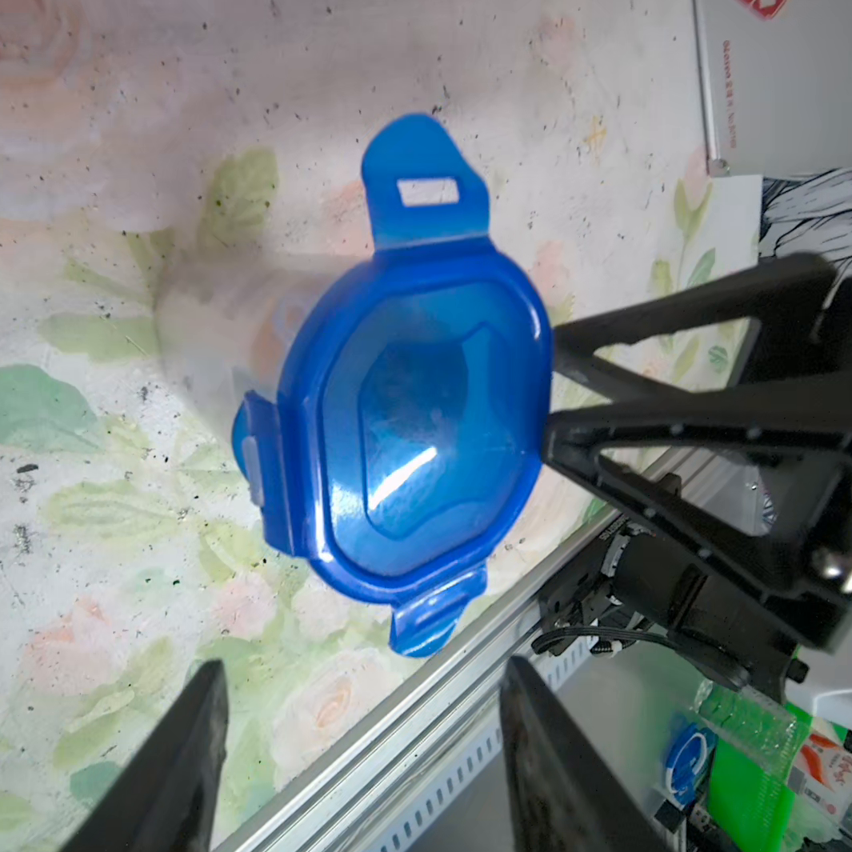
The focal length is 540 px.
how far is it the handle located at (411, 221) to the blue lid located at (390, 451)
About 5.0 cm
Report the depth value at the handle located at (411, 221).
About 12.2 cm
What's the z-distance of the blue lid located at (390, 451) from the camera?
About 12.8 cm
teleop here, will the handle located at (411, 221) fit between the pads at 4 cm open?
Yes
